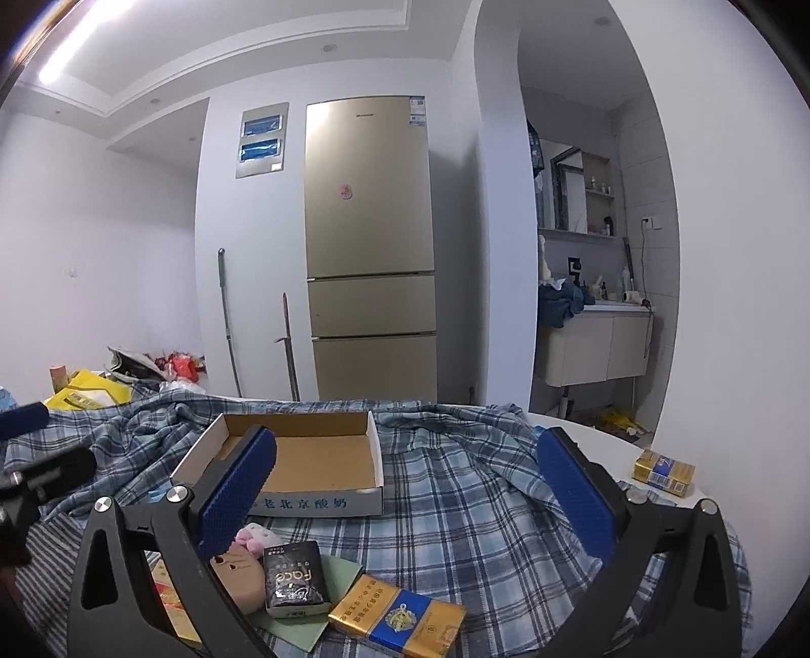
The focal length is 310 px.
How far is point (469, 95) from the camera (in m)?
1.232
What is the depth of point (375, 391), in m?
1.327
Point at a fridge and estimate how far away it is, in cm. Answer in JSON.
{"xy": [367, 174], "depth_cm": 113.9}
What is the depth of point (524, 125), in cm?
116.0
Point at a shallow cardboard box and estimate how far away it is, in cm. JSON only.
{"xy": [327, 471], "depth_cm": 36.0}
